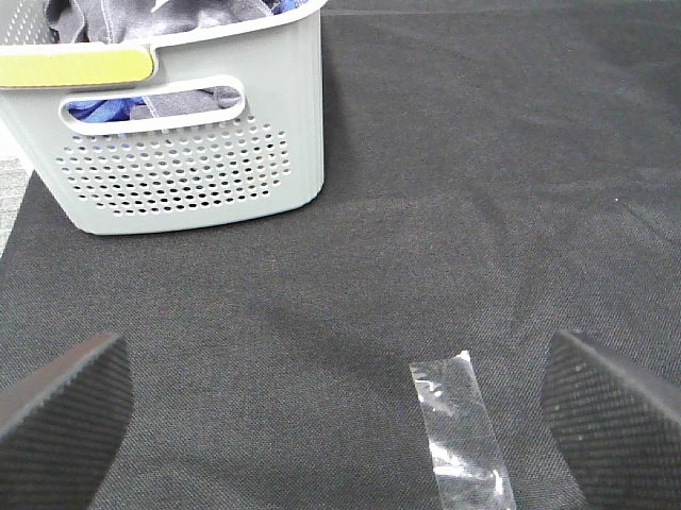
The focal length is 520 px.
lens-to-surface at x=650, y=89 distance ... 583 mm
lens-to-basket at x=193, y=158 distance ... 398 mm
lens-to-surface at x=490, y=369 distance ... 376 mm
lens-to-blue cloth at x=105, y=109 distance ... 416 mm
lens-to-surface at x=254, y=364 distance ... 384 mm
